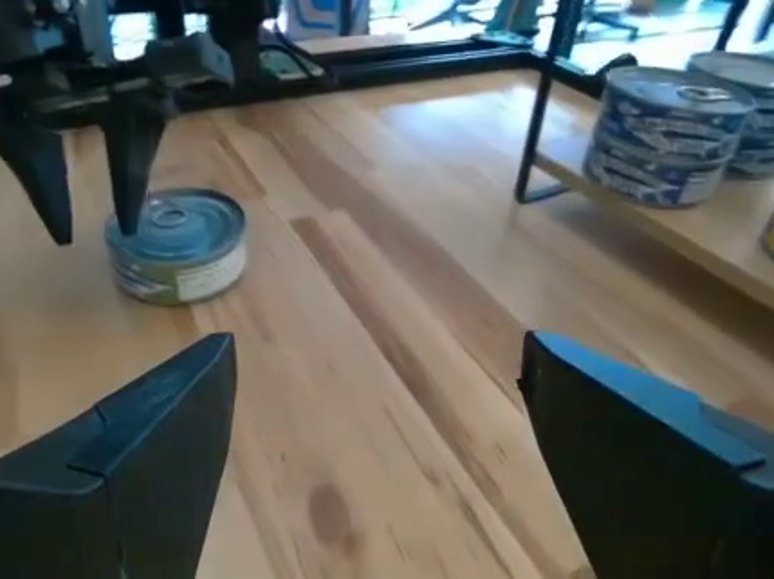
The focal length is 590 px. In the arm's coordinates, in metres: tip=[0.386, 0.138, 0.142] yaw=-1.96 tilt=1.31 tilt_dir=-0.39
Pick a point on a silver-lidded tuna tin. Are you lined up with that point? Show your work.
Silver-lidded tuna tin: at (179, 262)
Going straight down, the gripper lands: below the picture
Gap right in the picture: about -0.097 m
Gap up in the picture: about 0.191 m
Picture right, in the arm's axes = (cos(yaw), sin(yaw)) = (cos(-1.96), sin(-1.96)) = (-0.379, -0.925)
Picture up, in the arm's axes = (-sin(yaw), cos(yaw)) = (0.925, -0.379)
Move = gap right * picture right + gap up * picture up = -0.097 * (-0.379, -0.925) + 0.191 * (0.925, -0.379) = (0.213, 0.017) m
New position = tip + move = (0.386, 0.138) + (0.213, 0.017) = (0.599, 0.155) m
Length of the move = sqrt(0.213^2 + 0.017^2) = 0.214 m
Lined up (within 0.02 m)? 0.214 >= 0.02, so no
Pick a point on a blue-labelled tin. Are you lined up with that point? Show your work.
Blue-labelled tin: at (675, 112)
Going straight down, the gripper lands: below the picture
Gap right in the picture: about 0.190 m
Gap up in the picture: about 0.248 m
Picture right, in the arm's axes = (cos(yaw), sin(yaw)) = (cos(-1.96), sin(-1.96)) = (-0.379, -0.925)
Picture up, in the arm's axes = (-sin(yaw), cos(yaw)) = (0.925, -0.379)
Move = gap right * picture right + gap up * picture up = 0.190 * (-0.379, -0.925) + 0.248 * (0.925, -0.379) = (0.157, -0.270) m
New position = tip + move = (0.386, 0.138) + (0.157, -0.270) = (0.543, -0.132) m
Length of the move = sqrt(0.157^2 + (-0.270)^2) = 0.312 m
Lined up (within 0.02 m)? 0.312 >= 0.02, so no
